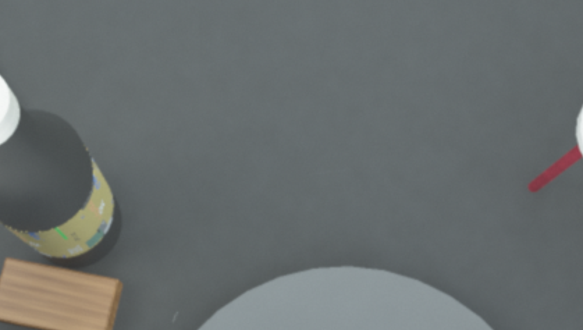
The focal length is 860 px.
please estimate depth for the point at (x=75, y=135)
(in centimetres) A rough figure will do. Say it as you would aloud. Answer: forty-three centimetres
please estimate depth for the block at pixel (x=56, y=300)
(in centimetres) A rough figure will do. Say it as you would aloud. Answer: fifty-three centimetres
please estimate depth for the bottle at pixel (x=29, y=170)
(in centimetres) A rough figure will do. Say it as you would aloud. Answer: forty centimetres
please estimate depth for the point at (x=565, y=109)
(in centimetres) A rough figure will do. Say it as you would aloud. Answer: sixty-one centimetres
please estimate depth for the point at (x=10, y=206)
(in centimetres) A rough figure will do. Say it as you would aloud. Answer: forty-one centimetres
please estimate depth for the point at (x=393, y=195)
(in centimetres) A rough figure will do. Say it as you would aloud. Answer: fifty-eight centimetres
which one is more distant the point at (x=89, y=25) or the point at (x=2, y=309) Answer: the point at (x=89, y=25)
